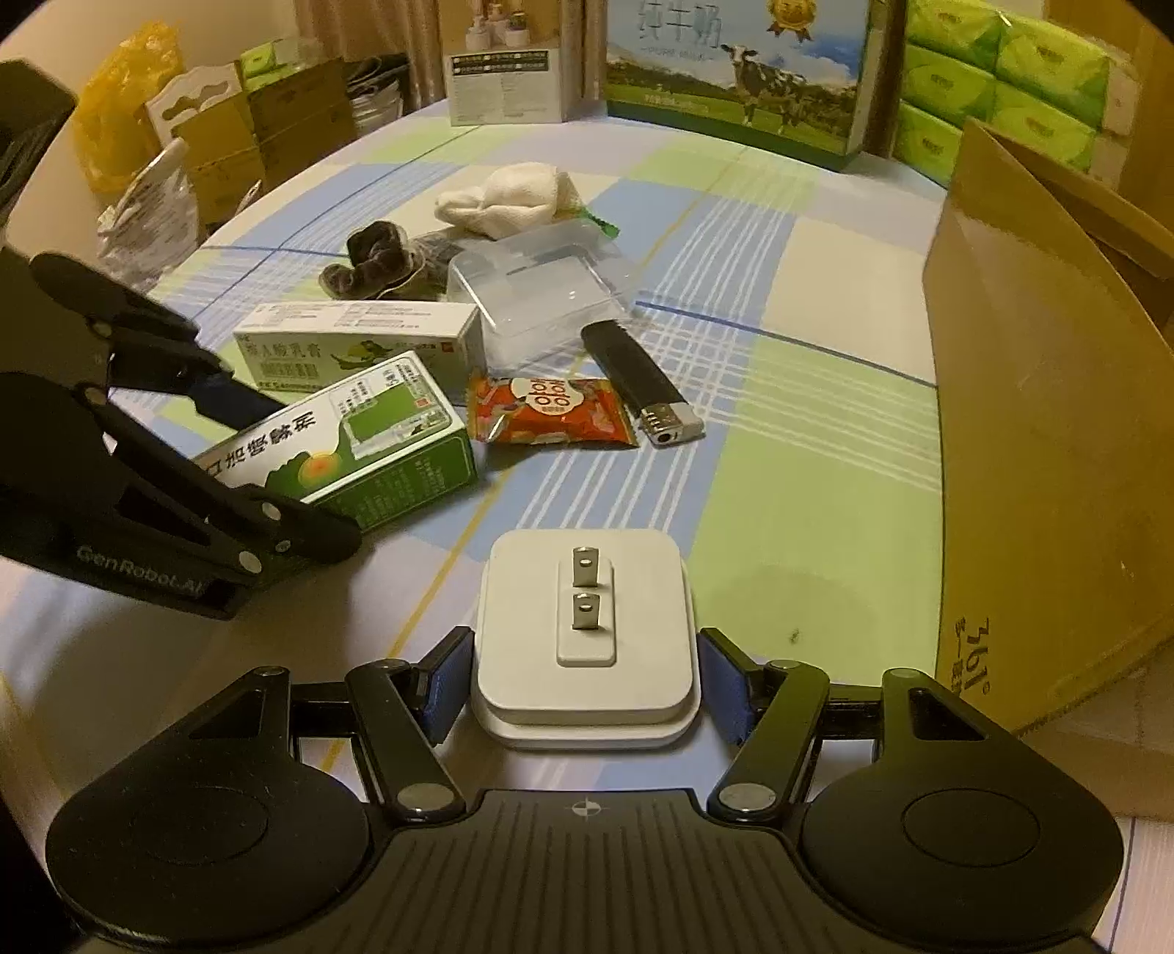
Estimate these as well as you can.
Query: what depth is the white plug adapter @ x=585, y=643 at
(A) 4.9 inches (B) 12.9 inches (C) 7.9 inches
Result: A
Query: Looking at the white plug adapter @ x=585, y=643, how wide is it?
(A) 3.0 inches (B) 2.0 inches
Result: B
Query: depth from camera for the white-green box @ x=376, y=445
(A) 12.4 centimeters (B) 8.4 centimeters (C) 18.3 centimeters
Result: C
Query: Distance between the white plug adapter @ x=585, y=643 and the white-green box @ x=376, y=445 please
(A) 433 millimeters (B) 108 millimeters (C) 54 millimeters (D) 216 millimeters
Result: B
